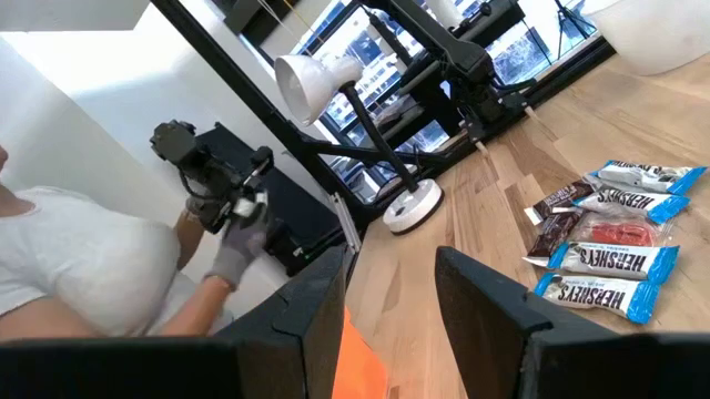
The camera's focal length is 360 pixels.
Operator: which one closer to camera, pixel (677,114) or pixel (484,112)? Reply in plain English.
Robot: Comparing pixel (677,114) and pixel (484,112), the smaller distance from the camera belongs to pixel (677,114).
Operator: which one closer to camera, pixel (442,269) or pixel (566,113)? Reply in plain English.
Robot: Comparing pixel (442,269) and pixel (566,113), the smaller distance from the camera belongs to pixel (442,269).
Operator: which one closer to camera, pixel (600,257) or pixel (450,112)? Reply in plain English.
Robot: Comparing pixel (600,257) and pixel (450,112), the smaller distance from the camera belongs to pixel (600,257).
